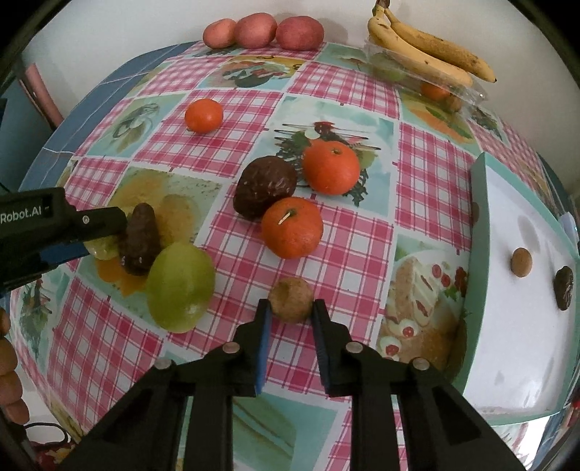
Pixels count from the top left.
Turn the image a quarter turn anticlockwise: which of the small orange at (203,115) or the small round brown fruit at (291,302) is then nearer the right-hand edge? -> The small round brown fruit.
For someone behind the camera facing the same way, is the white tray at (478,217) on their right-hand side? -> Yes.
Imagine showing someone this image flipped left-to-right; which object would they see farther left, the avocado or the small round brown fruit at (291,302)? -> The small round brown fruit.
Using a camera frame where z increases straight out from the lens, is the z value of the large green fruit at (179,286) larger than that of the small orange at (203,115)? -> No.
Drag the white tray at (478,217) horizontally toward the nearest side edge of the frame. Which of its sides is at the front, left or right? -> Right.
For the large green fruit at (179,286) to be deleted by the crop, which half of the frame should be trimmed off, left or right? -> Left.
